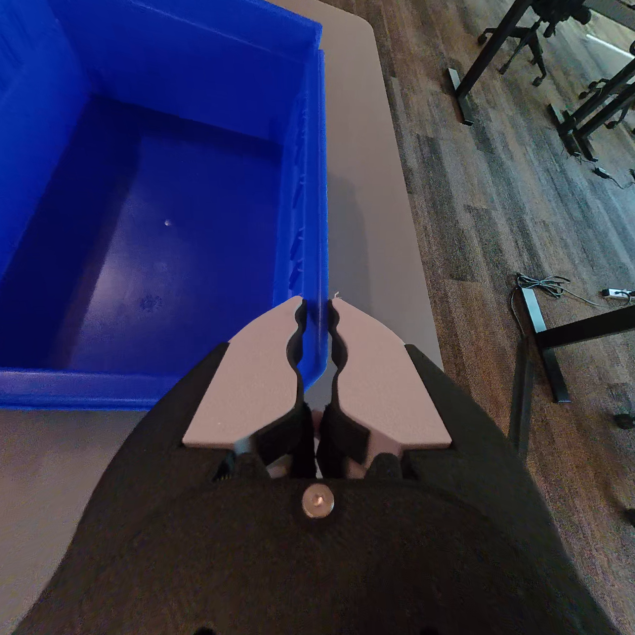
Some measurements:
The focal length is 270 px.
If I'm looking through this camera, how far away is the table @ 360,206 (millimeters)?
301 mm

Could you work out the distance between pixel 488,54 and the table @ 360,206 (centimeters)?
224.1 cm

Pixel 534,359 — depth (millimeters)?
1248 mm

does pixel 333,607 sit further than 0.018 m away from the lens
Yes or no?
yes

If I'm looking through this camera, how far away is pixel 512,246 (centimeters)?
149.2 cm

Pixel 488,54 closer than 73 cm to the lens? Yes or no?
no

